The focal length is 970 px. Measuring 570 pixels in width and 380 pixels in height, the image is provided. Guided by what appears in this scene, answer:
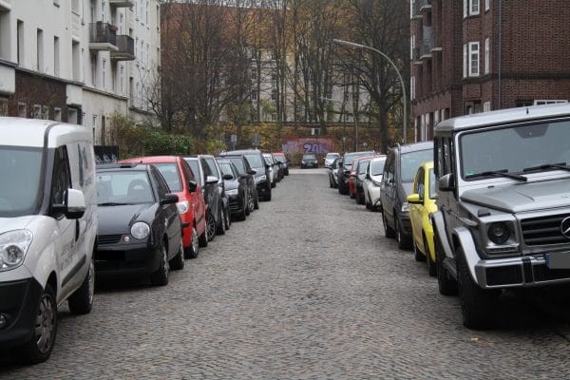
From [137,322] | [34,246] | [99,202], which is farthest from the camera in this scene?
[99,202]

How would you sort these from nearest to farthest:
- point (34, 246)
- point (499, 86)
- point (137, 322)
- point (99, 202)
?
point (34, 246) < point (137, 322) < point (99, 202) < point (499, 86)

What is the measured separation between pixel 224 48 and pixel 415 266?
46972mm

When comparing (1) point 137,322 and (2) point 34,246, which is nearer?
(2) point 34,246

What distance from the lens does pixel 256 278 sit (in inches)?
492

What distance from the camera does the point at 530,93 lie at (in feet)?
142

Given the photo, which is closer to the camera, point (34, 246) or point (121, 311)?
point (34, 246)

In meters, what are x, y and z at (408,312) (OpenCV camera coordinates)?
(1.23, 1.22, 9.71)

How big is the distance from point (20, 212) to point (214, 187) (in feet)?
37.6

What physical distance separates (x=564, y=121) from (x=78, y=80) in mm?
39555

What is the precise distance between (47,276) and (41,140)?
157 cm

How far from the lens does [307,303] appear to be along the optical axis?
33.7ft

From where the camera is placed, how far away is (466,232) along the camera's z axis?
828 centimetres

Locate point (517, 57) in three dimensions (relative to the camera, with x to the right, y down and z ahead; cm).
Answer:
(1032, -589, 4309)

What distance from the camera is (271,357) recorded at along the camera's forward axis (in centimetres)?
750

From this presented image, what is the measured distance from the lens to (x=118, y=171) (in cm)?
1346

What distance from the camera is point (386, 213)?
18688mm

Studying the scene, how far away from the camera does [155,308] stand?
10195 mm

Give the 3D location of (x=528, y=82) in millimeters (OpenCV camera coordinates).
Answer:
(10839, -4796, 43125)

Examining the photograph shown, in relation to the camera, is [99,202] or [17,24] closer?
[99,202]

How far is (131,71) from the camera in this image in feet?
202

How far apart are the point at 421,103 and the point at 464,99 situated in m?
18.9

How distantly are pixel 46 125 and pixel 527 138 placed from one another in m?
4.49
